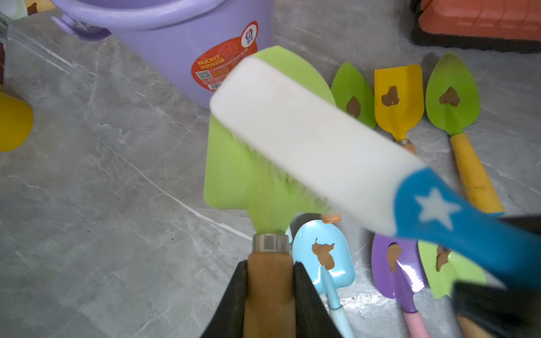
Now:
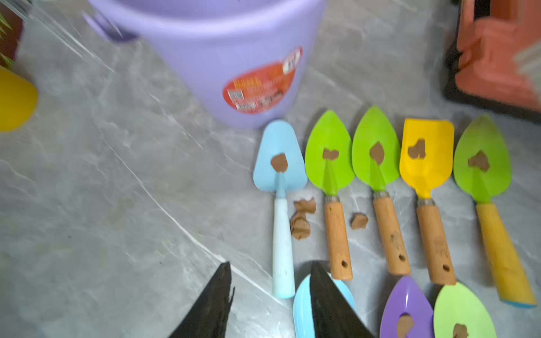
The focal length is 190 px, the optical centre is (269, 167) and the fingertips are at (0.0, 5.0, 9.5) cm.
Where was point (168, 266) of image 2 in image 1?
[180, 240]
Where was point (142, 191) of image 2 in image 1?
[145, 180]
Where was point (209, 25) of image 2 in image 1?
[158, 10]
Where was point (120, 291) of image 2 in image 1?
[141, 269]
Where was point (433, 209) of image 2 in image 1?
[409, 148]
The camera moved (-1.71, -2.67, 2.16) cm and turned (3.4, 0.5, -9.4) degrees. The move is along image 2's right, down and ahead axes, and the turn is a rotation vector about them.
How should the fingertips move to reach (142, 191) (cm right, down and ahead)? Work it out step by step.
Same point in image 1: (145, 180)
Lens distortion: small
Without the rotation = (145, 180) rotated by (-3.4, -0.5, 9.4) degrees = (141, 171)
Parallax in y = 171 − 191 = -20 px
Pixels from centre = 171 − 167 = 4 px
Depth = (focal length × move down − pixels from centre × move ahead) ÷ parallax = (190 × (-2.67) − 4 × 2.16) ÷ (-20) = (-507.3 − 8.64) ÷ (-20) = -515.94 ÷ (-20) = 25.8 cm
Right of the camera ≈ -17.2 cm
Down from the camera ≈ 3.1 cm
From the fingertips = (right, down, depth) − fingertips = (-17.2, 3.1, 25.8) − (0.0, 5.0, 9.5) = (-17.2, -1.9, 16.3) cm
Between the fingers? no
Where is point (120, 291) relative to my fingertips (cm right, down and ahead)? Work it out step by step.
Same point in image 1: (141, 269)
Lens distortion: small
Without the rotation = (141, 269) rotated by (-3.4, -0.5, 9.4) degrees = (118, 261)
Parallax in y = 261 − 291 = -30 px
Pixels from centre = 261 − 167 = 94 px
Depth = (focal length × move down − pixels from centre × move ahead) ÷ parallax = (190 × (-2.67) − 94 × 2.16) ÷ (-30) = (-507.3 − 203.04) ÷ (-30) = -710.34 ÷ (-30) = 23.7 cm
Right of the camera ≈ -18.7 cm
Down from the camera ≈ 14.6 cm
From the fingertips = (right, down, depth) − fingertips = (-18.7, 14.6, 23.7) − (0.0, 5.0, 9.5) = (-18.7, 9.6, 14.2) cm
Between the fingers? no
